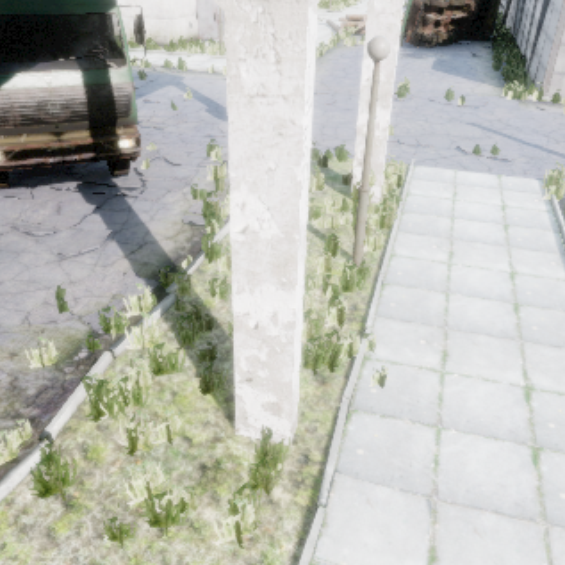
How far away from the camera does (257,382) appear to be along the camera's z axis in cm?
564

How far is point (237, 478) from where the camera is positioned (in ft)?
18.3

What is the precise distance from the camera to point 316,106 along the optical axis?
1893 centimetres

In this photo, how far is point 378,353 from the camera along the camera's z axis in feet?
24.1

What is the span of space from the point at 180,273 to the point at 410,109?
1325cm

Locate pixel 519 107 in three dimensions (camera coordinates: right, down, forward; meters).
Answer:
(8.20, -5.99, 19.55)

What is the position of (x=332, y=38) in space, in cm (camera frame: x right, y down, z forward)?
(277, -1319, 3110)

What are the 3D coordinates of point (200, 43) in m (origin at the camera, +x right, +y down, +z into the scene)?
(-3.87, -11.44, 27.73)

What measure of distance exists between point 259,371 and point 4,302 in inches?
182

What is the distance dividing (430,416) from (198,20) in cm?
2908

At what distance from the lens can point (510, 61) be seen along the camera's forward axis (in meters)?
26.2

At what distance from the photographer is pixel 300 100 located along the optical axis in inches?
165

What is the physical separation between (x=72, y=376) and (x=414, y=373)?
163 inches

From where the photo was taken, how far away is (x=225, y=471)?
565cm

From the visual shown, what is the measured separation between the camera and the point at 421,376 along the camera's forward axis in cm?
697

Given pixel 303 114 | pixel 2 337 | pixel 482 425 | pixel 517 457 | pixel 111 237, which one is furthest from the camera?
pixel 111 237

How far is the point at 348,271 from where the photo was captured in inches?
355

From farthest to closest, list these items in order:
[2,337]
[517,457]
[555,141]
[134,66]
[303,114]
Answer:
[134,66], [555,141], [2,337], [517,457], [303,114]

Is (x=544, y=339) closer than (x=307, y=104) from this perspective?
No

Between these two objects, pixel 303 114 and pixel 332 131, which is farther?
pixel 332 131

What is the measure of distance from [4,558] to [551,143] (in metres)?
16.1

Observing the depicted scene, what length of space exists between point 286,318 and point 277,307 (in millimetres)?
131

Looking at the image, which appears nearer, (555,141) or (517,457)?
(517,457)
